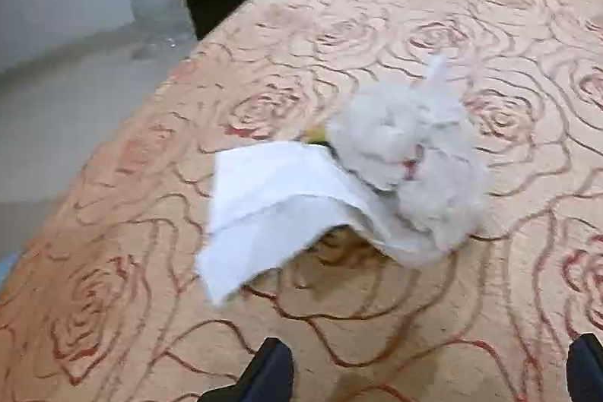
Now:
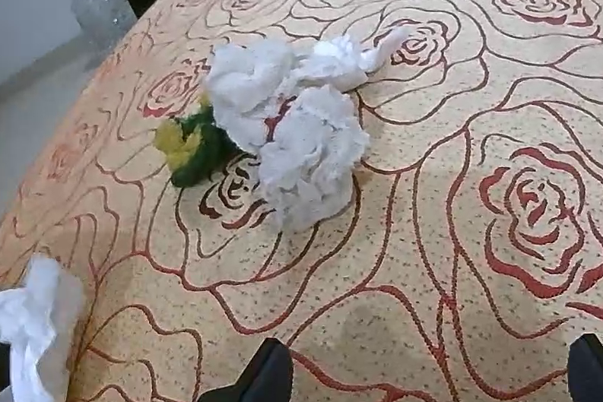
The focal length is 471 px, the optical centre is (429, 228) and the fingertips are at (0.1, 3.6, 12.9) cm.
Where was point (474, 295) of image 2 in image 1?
[554, 358]
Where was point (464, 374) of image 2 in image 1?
out of view
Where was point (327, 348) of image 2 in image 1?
[423, 389]
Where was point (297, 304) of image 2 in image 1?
[396, 346]
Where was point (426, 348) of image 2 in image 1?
[511, 398]
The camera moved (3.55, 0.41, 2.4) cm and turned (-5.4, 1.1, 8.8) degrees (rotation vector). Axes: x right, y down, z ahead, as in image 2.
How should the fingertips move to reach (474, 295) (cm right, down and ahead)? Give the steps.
In image 1: (554, 358)
Lens distortion: too large to triangulate
Estimated depth ~ 15.1 cm
Right of the camera = (x - centre x) * depth / focal length = (474 - 429) * 15.1 / 471 = 1.4 cm
Down from the camera = (y - centre y) * depth / focal length = (295 - 228) * 15.1 / 471 = 2.1 cm
From the fingertips = (right, down, depth) - fingertips = (1.4, 2.1, 15.1) - (0.1, 3.6, 12.9) = (1.3, -1.5, 2.2) cm
Between the fingers? no
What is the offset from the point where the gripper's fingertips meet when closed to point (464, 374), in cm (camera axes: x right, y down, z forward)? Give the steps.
In image 1: out of view, so can't triangulate
Estimated depth ~ 13.5 cm
Right of the camera = (x - centre x) * depth / focal length = (464 - 429) * 13.5 / 471 = 1.0 cm
Down from the camera = (y - centre y) * depth / focal length = (374 - 228) * 13.5 / 471 = 4.2 cm
From the fingertips = (right, down, depth) - fingertips = (1.0, 4.2, 13.5) - (0.1, 3.6, 12.9) = (0.9, 0.6, 0.6) cm
Between the fingers? yes
